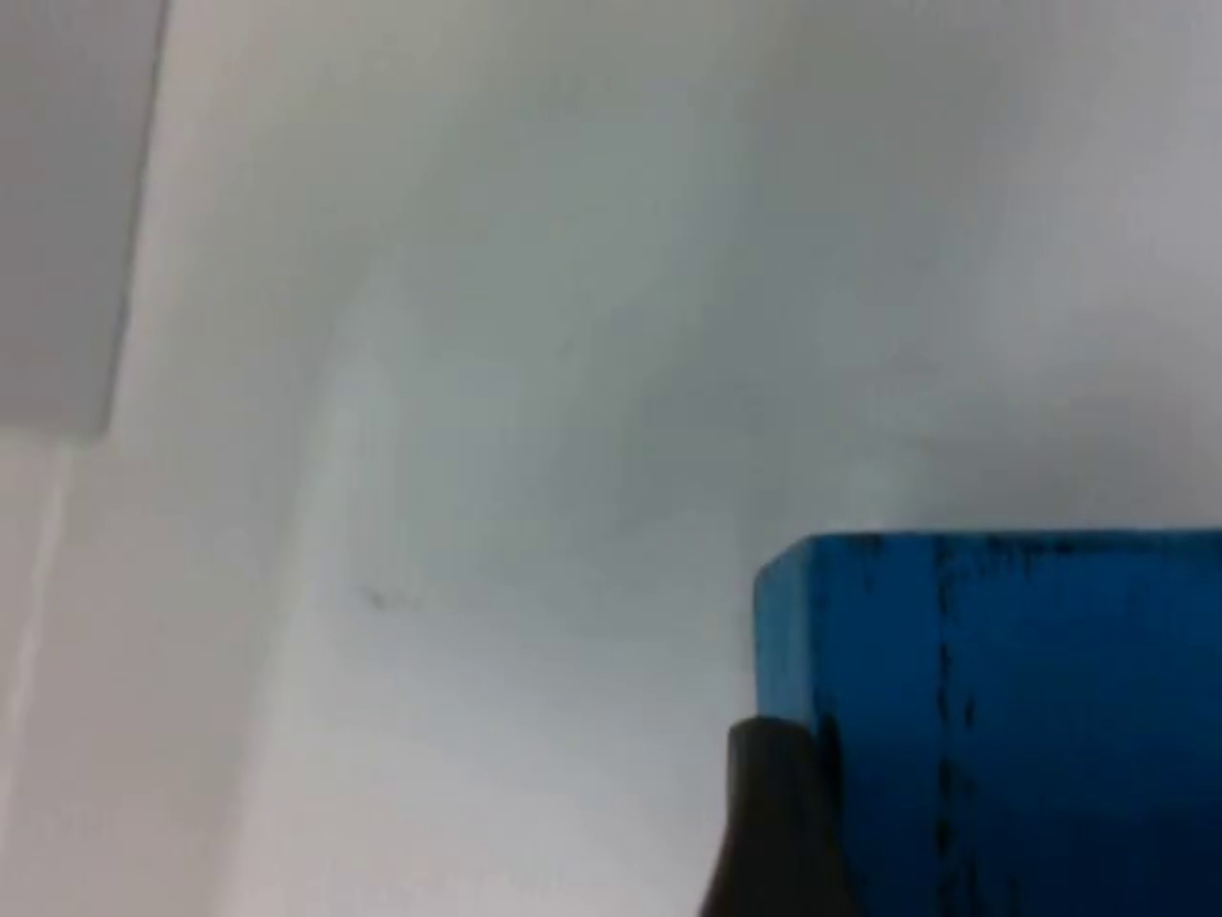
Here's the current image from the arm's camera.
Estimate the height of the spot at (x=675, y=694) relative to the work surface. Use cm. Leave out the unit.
0.0

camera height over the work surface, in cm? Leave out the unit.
20.0

